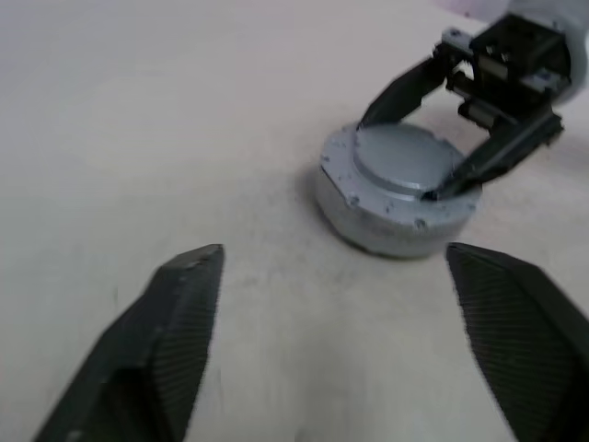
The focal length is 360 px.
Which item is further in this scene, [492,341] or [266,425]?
[266,425]

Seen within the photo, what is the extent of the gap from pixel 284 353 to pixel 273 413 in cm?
2.5

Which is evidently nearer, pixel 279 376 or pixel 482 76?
pixel 279 376

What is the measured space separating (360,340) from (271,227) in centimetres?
7.9

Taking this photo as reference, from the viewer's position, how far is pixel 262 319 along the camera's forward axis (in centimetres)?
16.6

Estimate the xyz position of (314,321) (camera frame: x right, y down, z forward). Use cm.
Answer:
(0.9, 4.6, 16.8)

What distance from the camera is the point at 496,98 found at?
0.658ft

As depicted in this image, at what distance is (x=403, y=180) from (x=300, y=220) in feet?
0.21

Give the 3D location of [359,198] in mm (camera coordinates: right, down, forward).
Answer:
(32, -12, 180)

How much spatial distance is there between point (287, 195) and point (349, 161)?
48mm

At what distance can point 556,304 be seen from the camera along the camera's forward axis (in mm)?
65

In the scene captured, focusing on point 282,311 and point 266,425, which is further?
point 282,311

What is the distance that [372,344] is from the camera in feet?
0.53

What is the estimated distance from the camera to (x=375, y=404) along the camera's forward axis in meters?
0.14

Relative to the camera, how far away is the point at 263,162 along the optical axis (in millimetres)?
246

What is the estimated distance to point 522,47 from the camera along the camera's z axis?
0.17 metres

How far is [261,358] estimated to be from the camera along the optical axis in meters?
0.15
